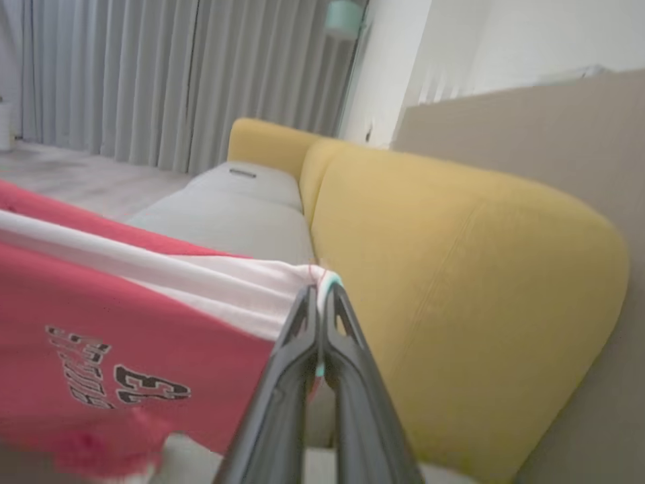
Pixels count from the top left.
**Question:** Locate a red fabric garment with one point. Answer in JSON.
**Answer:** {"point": [22, 315]}

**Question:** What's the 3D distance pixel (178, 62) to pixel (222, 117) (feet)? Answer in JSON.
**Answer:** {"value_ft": 2}

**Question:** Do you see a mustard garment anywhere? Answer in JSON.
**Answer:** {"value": false}

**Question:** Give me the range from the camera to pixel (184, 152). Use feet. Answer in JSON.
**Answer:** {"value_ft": 11}

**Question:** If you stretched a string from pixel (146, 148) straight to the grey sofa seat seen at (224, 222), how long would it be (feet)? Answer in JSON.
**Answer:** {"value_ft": 10}

